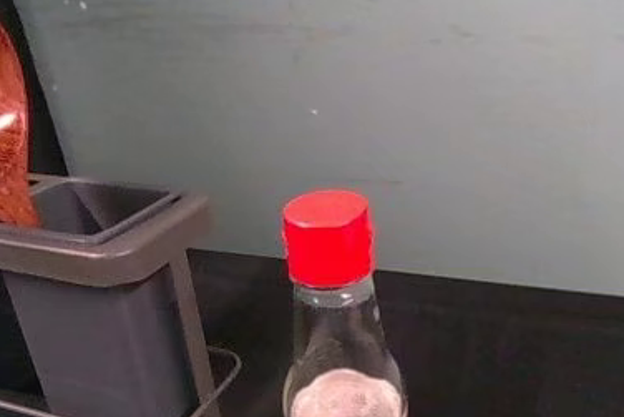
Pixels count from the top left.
Q1. Work out how far the red cap is from the camera's viewpoint. Measure in cm.
A1. 21.1 cm

Q2. Width of the red cap greater than 6 cm? Answer yes or no.
A2. No

